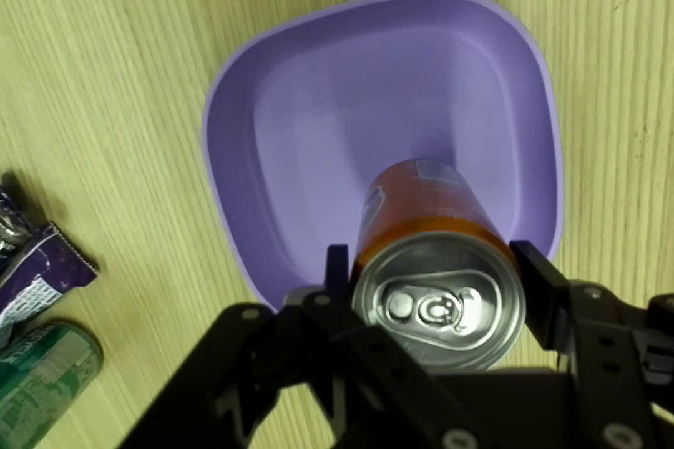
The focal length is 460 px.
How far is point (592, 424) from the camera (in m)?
0.074
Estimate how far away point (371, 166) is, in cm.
27.3
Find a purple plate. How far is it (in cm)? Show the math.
Pixel: (384, 82)
Edges: (209, 176), (554, 110)
Span in the image = sqrt((554 - 209)**2 + (176 - 110)**2) = 351 px
True span ~ 18.8 cm
Distance from the camera = focal length * true span / span in the image = 460 * 18.8 / 351 = 24.6 cm
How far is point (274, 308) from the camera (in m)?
0.275
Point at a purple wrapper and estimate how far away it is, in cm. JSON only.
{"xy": [52, 270], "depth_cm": 30.1}
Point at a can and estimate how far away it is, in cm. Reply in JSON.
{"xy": [437, 290], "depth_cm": 14.6}
